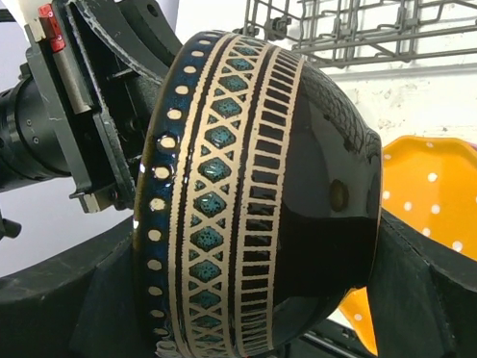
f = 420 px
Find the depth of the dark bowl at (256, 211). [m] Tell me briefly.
Around 0.099m.
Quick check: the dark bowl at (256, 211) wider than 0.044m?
yes
